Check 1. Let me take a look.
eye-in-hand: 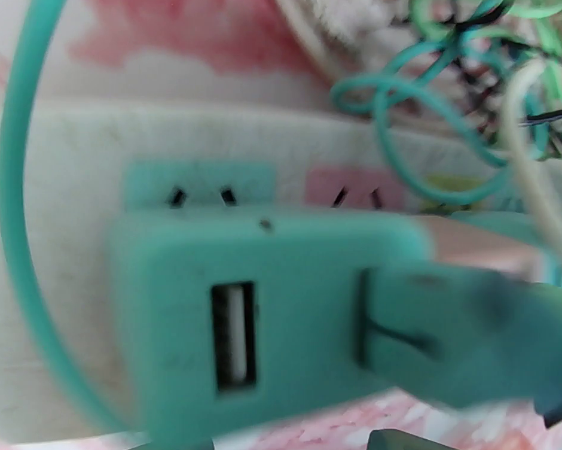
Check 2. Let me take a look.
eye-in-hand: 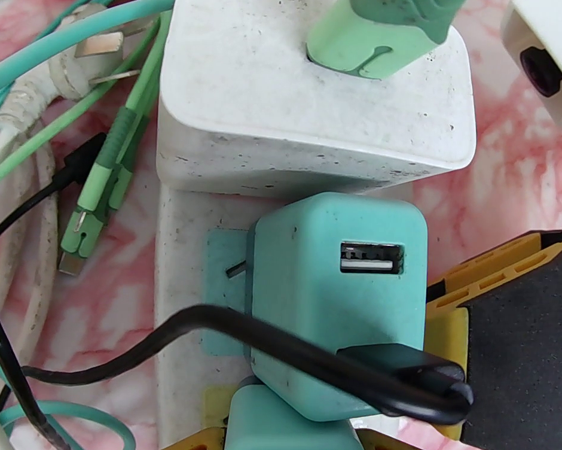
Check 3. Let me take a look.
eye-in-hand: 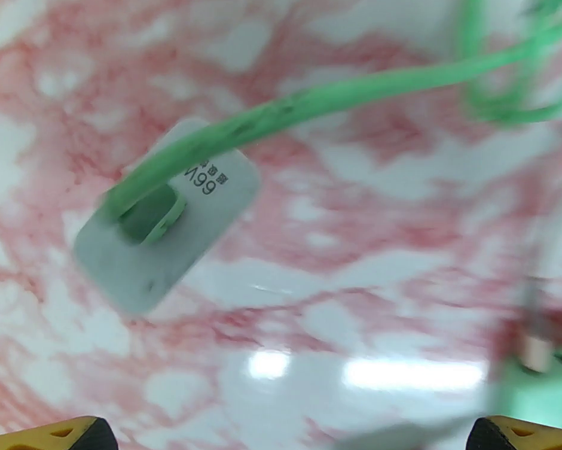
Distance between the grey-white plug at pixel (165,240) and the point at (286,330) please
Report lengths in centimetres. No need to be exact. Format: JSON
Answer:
{"result_cm": 8}
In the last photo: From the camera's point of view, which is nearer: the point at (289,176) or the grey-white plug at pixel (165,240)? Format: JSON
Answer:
{"result": "grey-white plug at pixel (165,240)"}
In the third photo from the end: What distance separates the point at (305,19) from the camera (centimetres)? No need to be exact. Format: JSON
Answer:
{"result_cm": 12}
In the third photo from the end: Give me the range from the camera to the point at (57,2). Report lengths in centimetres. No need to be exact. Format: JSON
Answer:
{"result_cm": 8}
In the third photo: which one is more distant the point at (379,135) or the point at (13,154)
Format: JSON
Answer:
{"result": "point at (13,154)"}
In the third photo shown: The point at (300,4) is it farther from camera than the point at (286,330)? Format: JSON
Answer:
{"result": false}
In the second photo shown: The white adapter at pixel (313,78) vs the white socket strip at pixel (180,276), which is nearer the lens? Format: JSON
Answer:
{"result": "white adapter"}
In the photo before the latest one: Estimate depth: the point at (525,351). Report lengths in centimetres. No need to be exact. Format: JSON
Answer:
{"result_cm": 7}
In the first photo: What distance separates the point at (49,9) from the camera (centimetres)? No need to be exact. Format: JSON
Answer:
{"result_cm": 8}
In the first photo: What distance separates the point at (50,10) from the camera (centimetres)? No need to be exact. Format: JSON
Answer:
{"result_cm": 8}
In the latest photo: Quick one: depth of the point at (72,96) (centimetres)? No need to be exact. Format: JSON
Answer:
{"result_cm": 15}
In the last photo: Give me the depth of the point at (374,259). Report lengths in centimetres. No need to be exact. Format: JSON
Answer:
{"result_cm": 15}
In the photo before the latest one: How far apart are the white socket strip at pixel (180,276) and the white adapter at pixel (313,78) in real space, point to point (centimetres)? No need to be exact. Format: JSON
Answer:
{"result_cm": 7}
